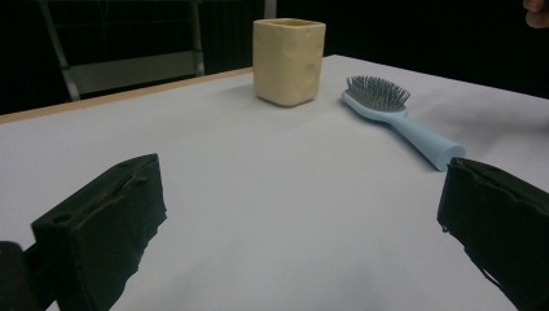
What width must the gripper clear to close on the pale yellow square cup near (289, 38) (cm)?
10.0
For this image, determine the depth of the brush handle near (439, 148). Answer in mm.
281
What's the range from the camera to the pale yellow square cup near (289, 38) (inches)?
14.3
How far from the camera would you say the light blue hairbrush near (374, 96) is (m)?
0.386
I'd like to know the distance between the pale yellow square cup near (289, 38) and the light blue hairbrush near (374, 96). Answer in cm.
14.0
